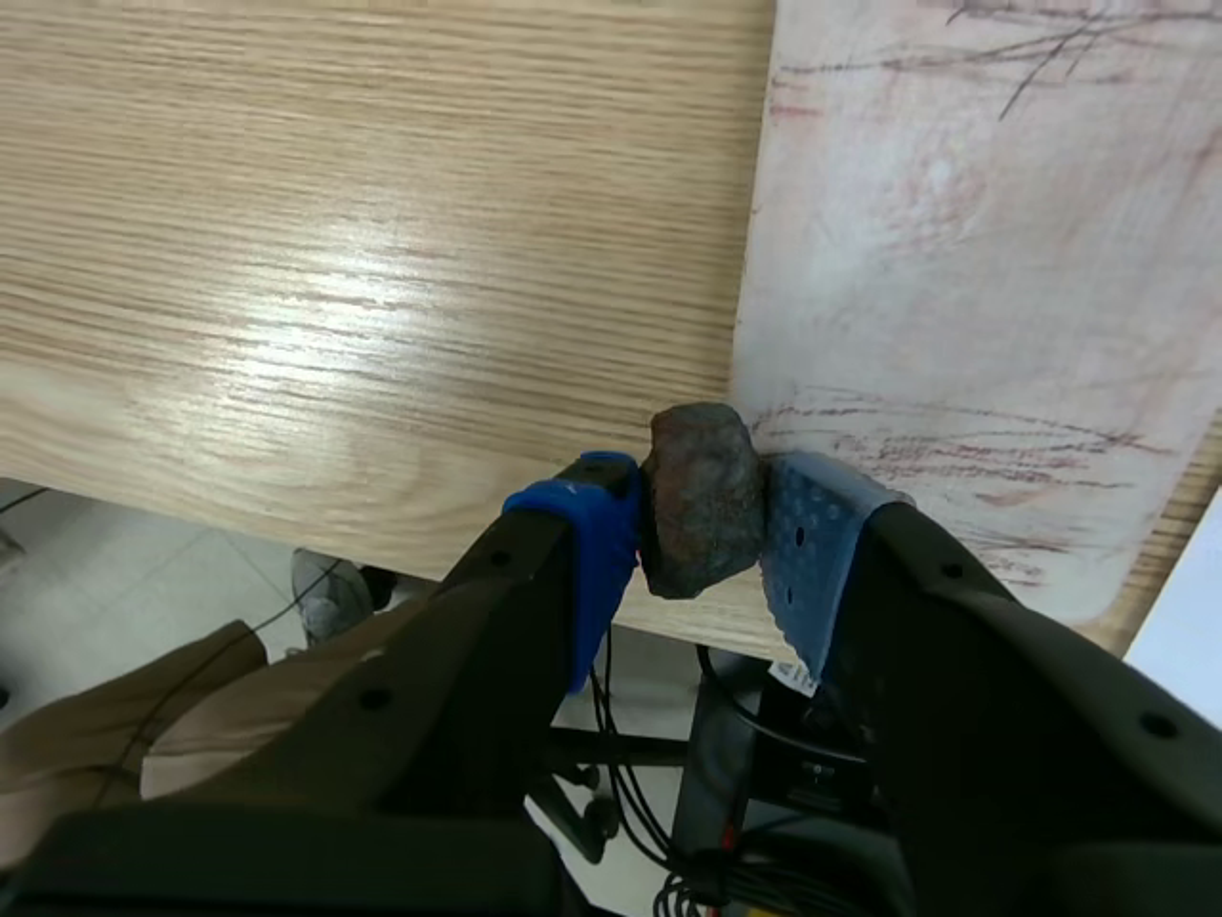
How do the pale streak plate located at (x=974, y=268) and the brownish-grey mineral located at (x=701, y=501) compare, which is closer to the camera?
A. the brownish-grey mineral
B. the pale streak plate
B. the pale streak plate
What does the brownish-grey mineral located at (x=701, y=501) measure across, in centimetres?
2.3 centimetres
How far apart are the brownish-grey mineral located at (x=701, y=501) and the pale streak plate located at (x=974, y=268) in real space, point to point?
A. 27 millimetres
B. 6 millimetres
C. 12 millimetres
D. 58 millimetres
D. 58 millimetres
